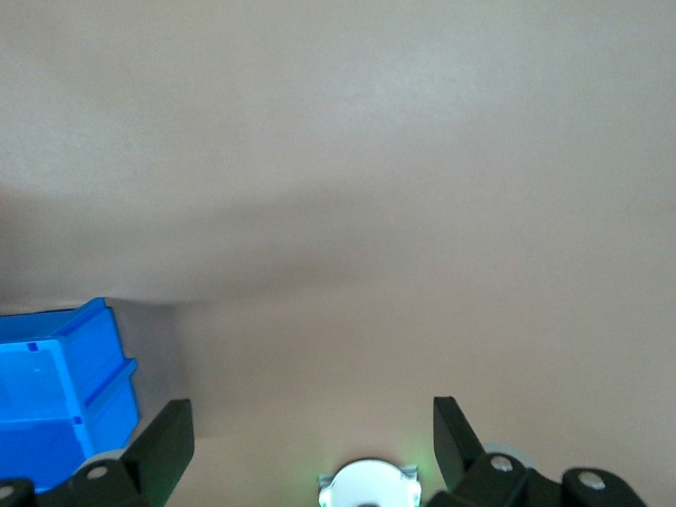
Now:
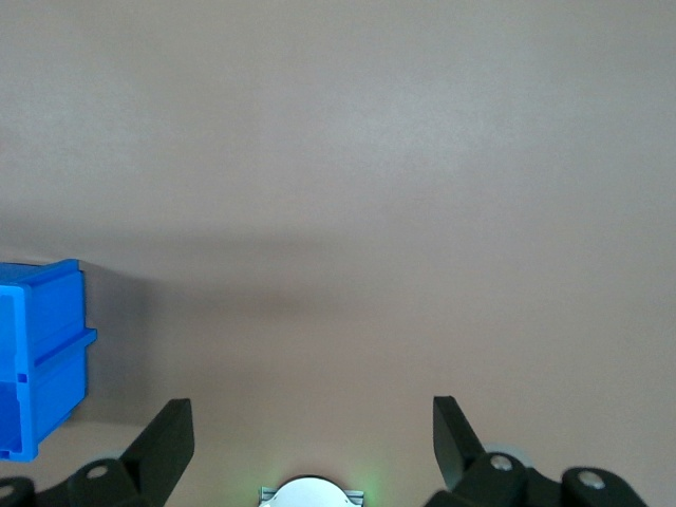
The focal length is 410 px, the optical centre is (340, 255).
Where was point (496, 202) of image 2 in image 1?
[502, 163]
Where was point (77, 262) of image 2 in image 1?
[103, 300]
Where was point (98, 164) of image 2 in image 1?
[99, 202]
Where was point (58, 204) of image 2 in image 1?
[72, 248]
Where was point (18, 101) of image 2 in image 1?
[10, 157]
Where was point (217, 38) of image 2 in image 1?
[184, 52]
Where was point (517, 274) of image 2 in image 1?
[535, 232]
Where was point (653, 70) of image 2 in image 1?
out of view
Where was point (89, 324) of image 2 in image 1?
[127, 355]
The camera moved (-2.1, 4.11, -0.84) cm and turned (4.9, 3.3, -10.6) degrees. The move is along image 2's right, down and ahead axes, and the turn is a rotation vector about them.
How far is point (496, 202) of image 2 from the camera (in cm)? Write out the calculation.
Match in image 1: (502, 163)
Lens distortion: small
Corrected for the turn = (502, 163) rotated by (-4.9, -3.3, 10.6) degrees = (484, 229)
Shift in y = 229 - 202 = 27 px
Pixels from centre = 229 - 255 = -26 px
Depth = (focal length · move down - pixels from centre · move ahead) / shift = (410 · 4.11 - (-26) · (-0.84)) / 27 = (1685.1 - 21.84) / 27 = 1663.26 / 27 = 61.6 cm
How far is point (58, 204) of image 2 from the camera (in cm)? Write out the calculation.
Match in image 1: (72, 248)
Lens distortion: small
Corrected for the turn = (72, 248) rotated by (-4.9, -3.3, 10.6) degrees = (41, 230)
Shift in y = 230 - 204 = 26 px
Pixels from centre = 230 - 255 = -25 px
Depth = (focal length · move down - pixels from centre · move ahead) / shift = (410 · 4.11 - (-25) · (-0.84)) / 26 = (1685.1 - 21) / 26 = 1664.1 / 26 = 64.0 cm
